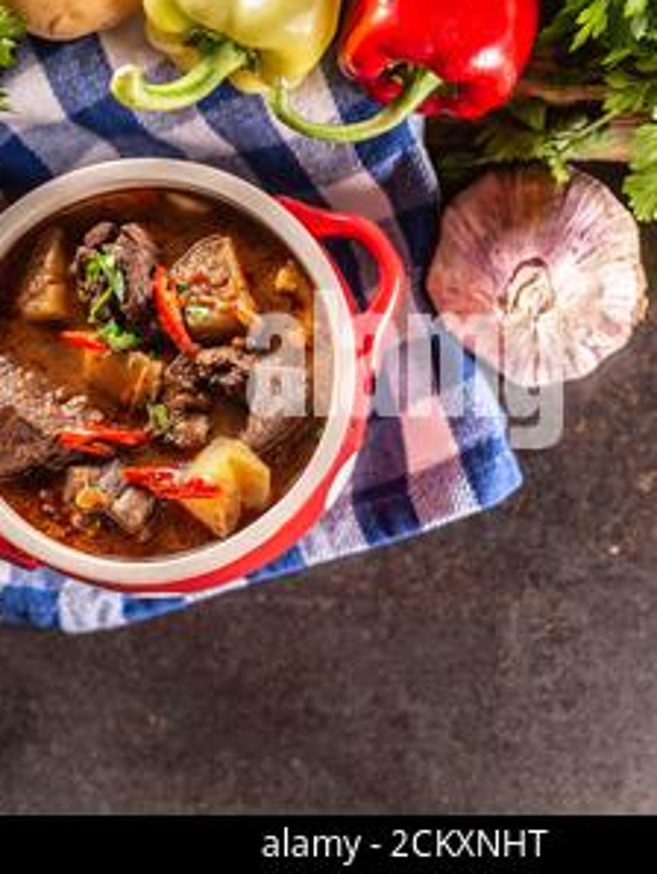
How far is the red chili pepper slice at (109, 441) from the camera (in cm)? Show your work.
Endpoints: (56, 439), (150, 439)
Real span ≈ 2.3 cm
Span in pixels = 150 − 56 = 94 px
Focal length ≈ 1880 px
Depth = focal length × real span ÷ span in pixels = 1880 × 2.3 ÷ 94 = 46.0 cm
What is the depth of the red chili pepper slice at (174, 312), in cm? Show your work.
Endpoints: (158, 266), (193, 354)
Real span ≈ 2.4 cm
Span in pixels = √((193 − 158)² + (354 − 266)²) = 95 px
Depth = focal length × real span ÷ span in pixels = 1880 × 2.4 ÷ 95 = 47.5 cm
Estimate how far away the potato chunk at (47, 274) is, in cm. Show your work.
Endpoints: (50, 228), (53, 322)
Real span ≈ 2.4 cm
Span in pixels = √((53 − 50)² + (322 − 228)²) = 94 px
Depth = focal length × real span ÷ span in pixels = 1880 × 2.4 ÷ 94 = 48.0 cm
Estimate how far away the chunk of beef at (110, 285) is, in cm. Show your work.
Endpoints: (122, 222), (122, 333)
Real span ≈ 2.8 cm
Span in pixels = 333 − 222 = 111 px
Depth = focal length × real span ÷ span in pixels = 1880 × 2.8 ÷ 111 = 47.4 cm
